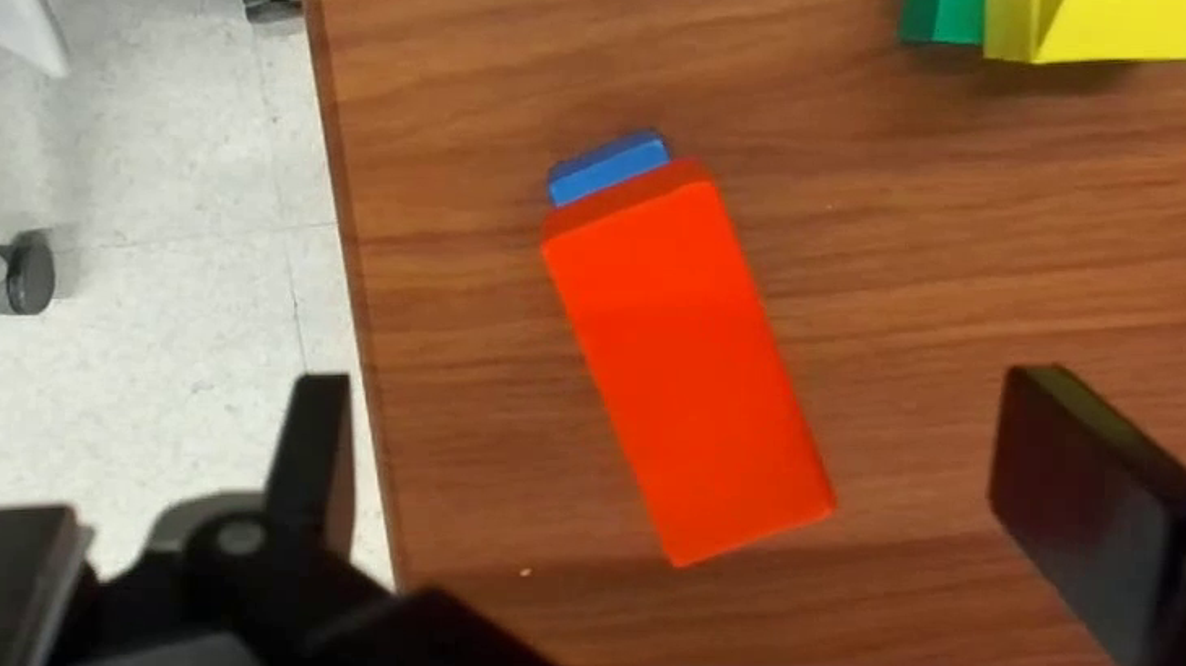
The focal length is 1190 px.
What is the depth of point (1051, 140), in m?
0.286
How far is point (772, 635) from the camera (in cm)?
32.8
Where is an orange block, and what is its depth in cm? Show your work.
Pixel: (686, 359)
Endpoints: (593, 378), (765, 312)
Size in pixels = sqrt((765 - 593)^2 + (378 - 312)^2) = 184 px
Actual size: about 2.8 cm
Distance from the camera = focal length * actual size / size in pixels = 1190 * 2.8 / 184 = 18.1 cm
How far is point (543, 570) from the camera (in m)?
0.329
